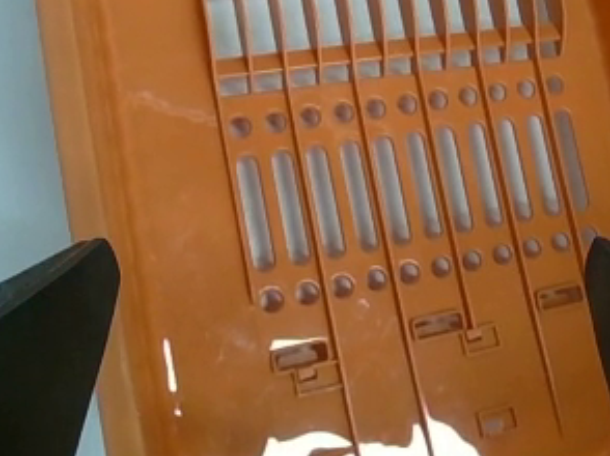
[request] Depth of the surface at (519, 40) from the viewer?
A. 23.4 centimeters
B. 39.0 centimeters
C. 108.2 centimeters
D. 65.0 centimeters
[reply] B
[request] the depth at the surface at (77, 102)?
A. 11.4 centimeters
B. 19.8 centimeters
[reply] B
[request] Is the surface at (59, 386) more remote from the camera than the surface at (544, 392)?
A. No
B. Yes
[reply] A
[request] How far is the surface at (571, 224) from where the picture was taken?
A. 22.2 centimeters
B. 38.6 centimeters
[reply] B
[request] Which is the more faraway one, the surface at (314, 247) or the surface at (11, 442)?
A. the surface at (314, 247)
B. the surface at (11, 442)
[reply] A
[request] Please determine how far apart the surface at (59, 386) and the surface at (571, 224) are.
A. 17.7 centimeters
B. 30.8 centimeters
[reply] B
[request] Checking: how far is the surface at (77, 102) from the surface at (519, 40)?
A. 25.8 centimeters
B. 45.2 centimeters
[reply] A
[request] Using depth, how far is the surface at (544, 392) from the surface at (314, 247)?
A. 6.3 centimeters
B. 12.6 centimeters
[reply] B
